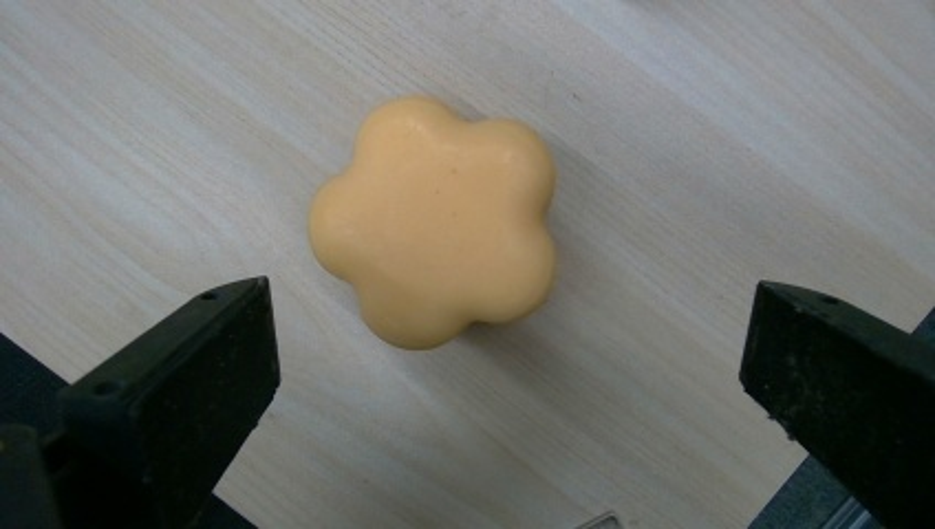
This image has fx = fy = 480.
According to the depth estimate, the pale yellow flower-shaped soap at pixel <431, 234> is 11.5 cm from the camera.
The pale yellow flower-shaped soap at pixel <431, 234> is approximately 5.8 cm in width.
